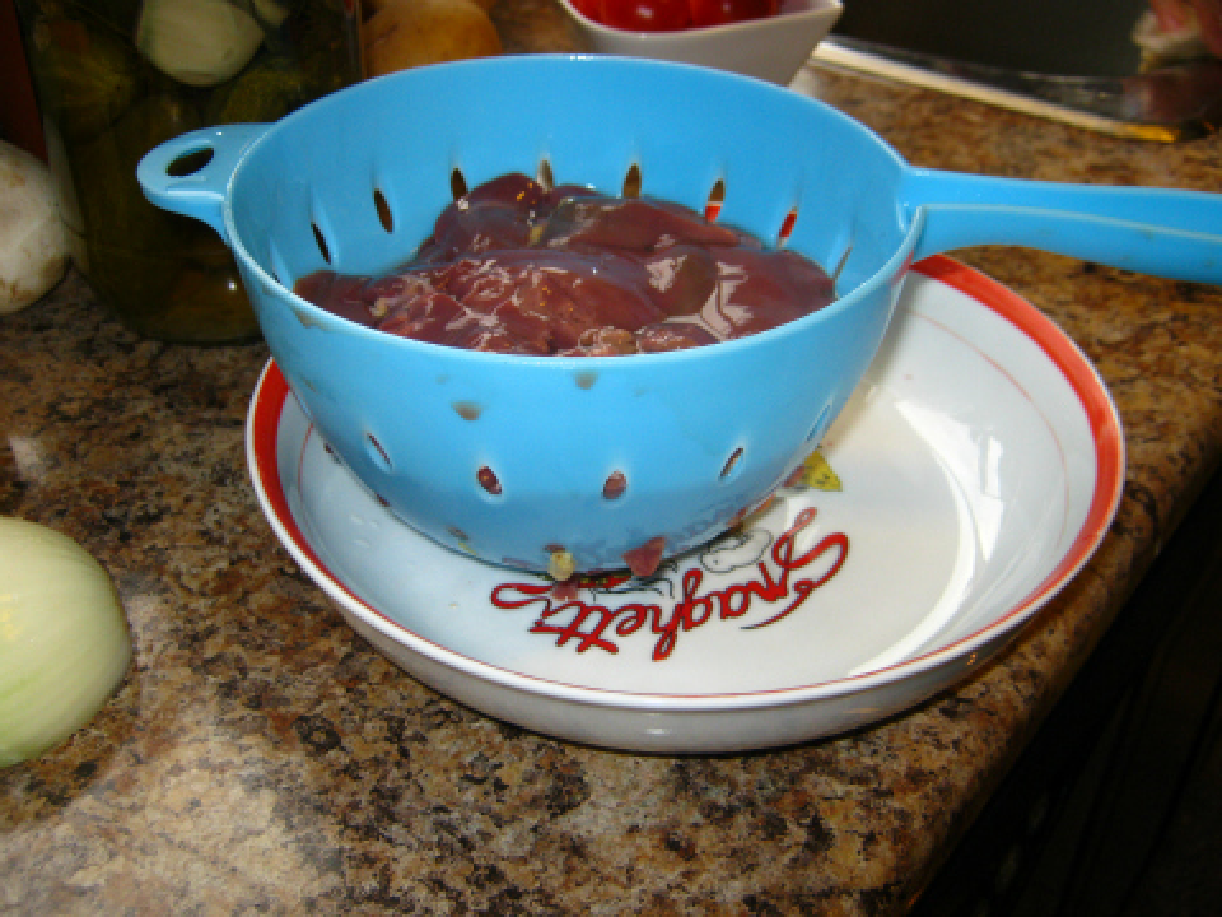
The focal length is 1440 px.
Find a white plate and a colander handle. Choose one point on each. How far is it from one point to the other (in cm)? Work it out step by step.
White plate: at (782, 587), depth ≈ 37.3 cm
Colander handle: at (197, 171), depth ≈ 35.5 cm
Offset across the image ≈ 17.9 cm
Depth offset = 37.3 − 35.5 = 1.8 cm
Total distance = √(offset across the image² + depth offset²) = √(17.9² + 1.8²) = 18.0 cm
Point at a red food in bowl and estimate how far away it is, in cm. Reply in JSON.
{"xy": [576, 276], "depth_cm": 35.4}
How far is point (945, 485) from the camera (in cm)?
40.2
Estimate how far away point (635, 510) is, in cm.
32.9
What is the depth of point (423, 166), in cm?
41.5
